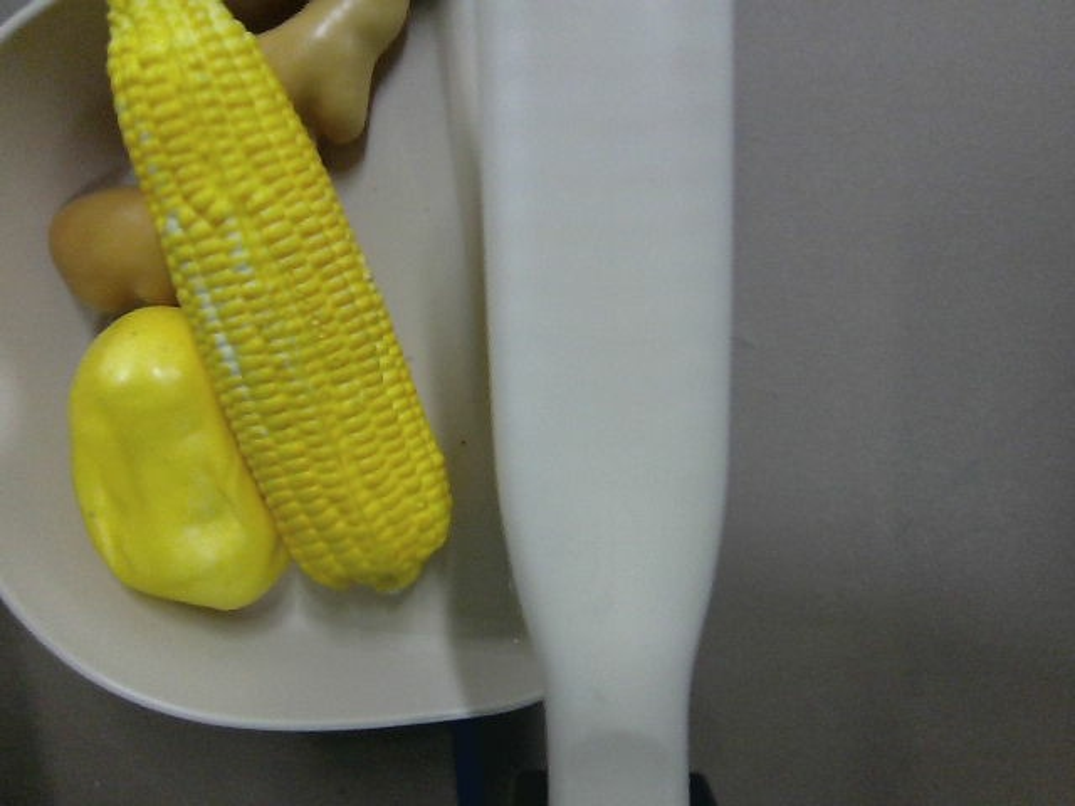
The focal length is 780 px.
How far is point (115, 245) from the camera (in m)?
0.223
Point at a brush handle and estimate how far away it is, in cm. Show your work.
Pixel: (607, 93)
Opposite edges: (492, 403), (726, 403)
Span in pixels = 726 - 492 = 234 px
Physical span ≈ 3.4 cm
Depth = focal length · physical span / span in pixels = 780 · 3.4 / 234 = 11.3 cm
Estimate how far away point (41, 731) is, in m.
0.308
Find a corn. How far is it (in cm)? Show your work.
Pixel: (281, 303)
Opposite edges: (188, 321), (360, 252)
Span in pixels = √((360 - 188)² + (321 - 252)²) = 185 px
Physical span ≈ 4.8 cm
Depth = focal length · physical span / span in pixels = 780 · 4.8 / 185 = 20.2 cm
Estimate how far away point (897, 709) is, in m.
0.275
